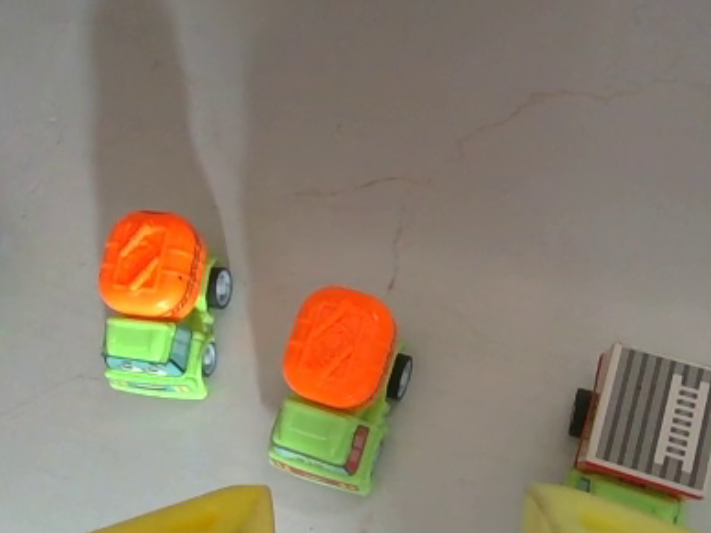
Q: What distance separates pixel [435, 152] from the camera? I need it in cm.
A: Somewhere near 23 cm.
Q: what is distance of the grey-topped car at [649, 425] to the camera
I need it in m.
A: Roughly 0.16 m.
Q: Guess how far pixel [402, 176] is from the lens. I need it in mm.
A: Close to 227 mm.
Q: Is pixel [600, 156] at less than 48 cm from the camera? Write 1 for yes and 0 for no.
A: 1
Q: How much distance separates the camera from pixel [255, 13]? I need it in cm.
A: 26 cm.
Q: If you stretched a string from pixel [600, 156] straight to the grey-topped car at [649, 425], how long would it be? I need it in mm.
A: Around 92 mm.
